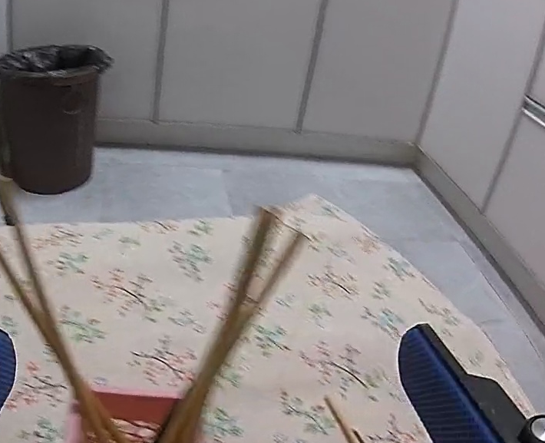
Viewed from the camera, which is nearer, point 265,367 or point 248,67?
point 265,367

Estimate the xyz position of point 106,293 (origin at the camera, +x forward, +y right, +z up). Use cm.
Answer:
(43.9, -16.1, -7.2)

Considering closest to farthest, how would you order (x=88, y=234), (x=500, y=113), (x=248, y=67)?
(x=88, y=234)
(x=500, y=113)
(x=248, y=67)

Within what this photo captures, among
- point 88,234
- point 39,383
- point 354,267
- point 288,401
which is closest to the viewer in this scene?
point 39,383

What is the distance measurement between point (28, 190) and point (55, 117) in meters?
0.210

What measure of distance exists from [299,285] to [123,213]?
2.086 ft

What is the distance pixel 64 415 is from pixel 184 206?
2.612 ft

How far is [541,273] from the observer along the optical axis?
0.944 meters

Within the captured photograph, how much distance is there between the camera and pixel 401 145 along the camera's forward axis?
4.783ft

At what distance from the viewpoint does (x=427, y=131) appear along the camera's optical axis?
4.641ft

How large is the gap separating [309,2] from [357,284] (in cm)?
87.6

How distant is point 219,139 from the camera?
4.310 feet

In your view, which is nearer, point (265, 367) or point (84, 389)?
point (84, 389)

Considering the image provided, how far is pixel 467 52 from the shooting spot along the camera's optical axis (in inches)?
46.65

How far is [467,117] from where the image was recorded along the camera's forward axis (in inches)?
47.49

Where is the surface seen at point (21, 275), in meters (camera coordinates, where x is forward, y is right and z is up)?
(0.434, -0.255, -0.058)

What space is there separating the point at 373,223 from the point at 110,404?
999 millimetres

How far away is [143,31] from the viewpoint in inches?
42.81

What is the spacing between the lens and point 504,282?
1075mm

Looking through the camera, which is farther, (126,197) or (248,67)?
(248,67)

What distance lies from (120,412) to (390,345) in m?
0.284

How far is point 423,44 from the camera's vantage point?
1.264 meters

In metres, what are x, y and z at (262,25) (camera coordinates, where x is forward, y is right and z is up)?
(1.147, -0.016, 0.502)
